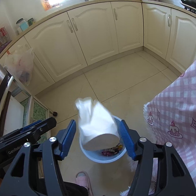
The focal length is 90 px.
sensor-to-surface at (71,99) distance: 91.9 cm
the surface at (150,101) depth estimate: 30.2 cm
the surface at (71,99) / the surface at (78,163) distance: 60.5 cm
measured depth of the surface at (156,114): 25.6 cm
